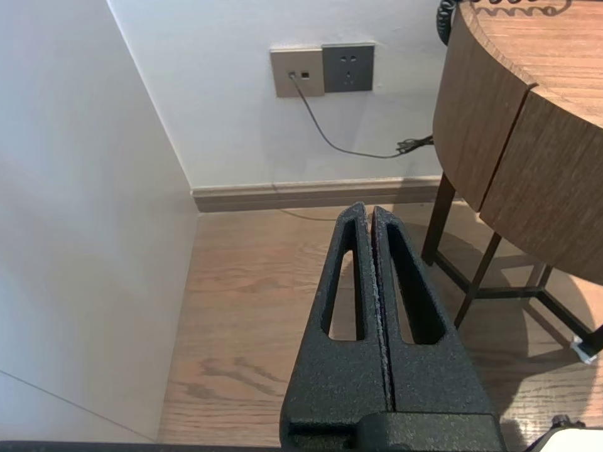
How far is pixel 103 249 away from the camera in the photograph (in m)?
0.594

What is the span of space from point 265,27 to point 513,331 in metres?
0.708

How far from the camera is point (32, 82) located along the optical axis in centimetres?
46.9

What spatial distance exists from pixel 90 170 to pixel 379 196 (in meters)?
0.609

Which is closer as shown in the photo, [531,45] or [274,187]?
[531,45]

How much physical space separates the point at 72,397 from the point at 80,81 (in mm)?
396

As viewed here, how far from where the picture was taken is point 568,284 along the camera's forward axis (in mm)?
795

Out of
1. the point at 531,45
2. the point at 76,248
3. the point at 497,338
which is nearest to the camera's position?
the point at 531,45

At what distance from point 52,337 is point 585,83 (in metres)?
0.577

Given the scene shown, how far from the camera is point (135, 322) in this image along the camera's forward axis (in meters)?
0.671

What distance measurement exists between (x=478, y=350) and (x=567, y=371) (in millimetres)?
159

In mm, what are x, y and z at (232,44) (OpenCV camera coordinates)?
(-110, -295, 682)

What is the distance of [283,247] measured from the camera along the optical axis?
3.055 ft

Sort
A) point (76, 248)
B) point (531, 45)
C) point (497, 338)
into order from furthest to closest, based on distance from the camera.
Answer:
point (497, 338) → point (76, 248) → point (531, 45)

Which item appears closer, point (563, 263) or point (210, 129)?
point (563, 263)

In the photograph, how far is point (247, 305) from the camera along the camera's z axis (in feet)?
2.784

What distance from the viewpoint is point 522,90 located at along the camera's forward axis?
11.68 inches

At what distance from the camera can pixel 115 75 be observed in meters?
0.645

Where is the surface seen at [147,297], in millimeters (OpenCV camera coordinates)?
(-258, 122, 715)

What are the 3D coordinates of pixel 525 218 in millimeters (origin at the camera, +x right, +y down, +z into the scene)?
(204, -7, 355)

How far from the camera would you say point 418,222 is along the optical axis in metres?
0.939

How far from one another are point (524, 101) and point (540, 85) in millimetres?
15

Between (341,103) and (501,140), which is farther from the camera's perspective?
(341,103)
